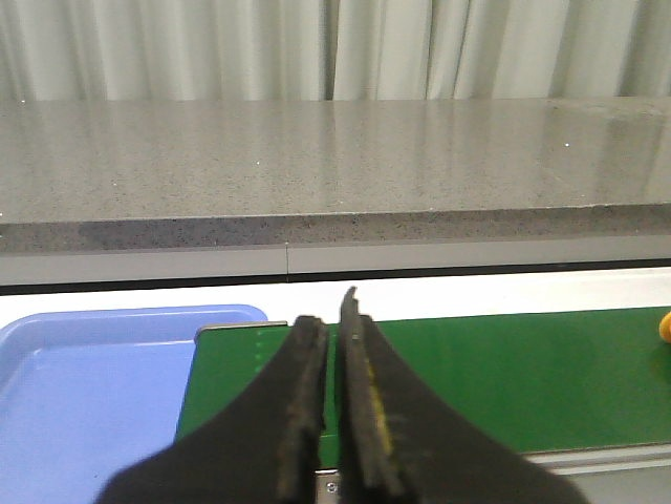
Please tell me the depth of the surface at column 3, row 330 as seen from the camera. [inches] 19.8
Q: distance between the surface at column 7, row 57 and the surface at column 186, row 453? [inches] 50.7
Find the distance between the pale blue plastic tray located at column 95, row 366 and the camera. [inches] 19.8
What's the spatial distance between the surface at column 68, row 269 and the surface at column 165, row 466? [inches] 24.6
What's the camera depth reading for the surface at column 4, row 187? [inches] 26.4
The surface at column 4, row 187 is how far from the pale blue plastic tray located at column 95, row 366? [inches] 12.6
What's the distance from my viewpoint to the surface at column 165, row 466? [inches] 2.4
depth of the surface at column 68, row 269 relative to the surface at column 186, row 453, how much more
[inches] 21.5
